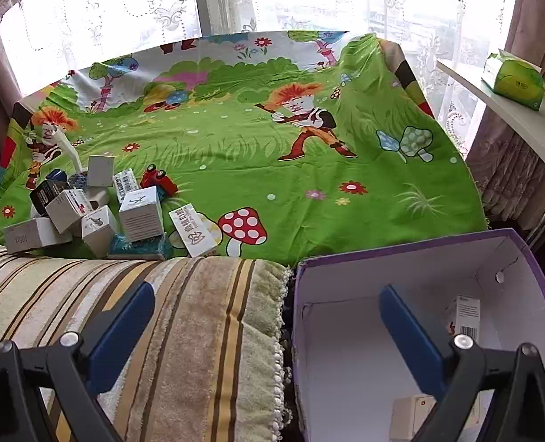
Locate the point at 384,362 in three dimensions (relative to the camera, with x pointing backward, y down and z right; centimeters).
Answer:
(-26.3, 16.4, 12.7)

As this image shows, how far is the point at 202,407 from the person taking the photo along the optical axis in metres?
0.119

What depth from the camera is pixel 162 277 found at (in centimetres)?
19.6

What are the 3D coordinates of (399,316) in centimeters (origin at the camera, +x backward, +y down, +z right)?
(-8.9, 3.6, 4.7)

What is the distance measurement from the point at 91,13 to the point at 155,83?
0.364m

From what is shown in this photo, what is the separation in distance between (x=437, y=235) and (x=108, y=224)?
378 millimetres

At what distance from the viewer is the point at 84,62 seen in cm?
60.8

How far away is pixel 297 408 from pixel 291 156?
330 millimetres

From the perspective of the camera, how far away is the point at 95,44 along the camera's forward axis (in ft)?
1.889

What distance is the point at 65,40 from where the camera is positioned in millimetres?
525

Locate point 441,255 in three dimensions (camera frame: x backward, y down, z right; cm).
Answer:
(-28.3, 4.5, 20.4)

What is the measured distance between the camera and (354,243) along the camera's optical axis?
0.920 feet

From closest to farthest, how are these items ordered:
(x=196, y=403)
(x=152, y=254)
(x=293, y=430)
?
(x=196, y=403)
(x=293, y=430)
(x=152, y=254)

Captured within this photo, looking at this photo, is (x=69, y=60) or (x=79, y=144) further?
(x=69, y=60)

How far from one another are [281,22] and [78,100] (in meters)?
0.598

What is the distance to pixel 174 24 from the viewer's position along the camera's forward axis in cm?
59.1

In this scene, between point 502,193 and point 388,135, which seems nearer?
point 388,135

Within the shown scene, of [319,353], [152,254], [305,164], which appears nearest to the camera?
[152,254]

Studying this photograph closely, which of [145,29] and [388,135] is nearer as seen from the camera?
[388,135]

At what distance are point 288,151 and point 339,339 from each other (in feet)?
0.911

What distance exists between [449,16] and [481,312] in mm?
745

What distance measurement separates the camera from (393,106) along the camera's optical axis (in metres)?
0.391

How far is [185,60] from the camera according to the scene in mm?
601
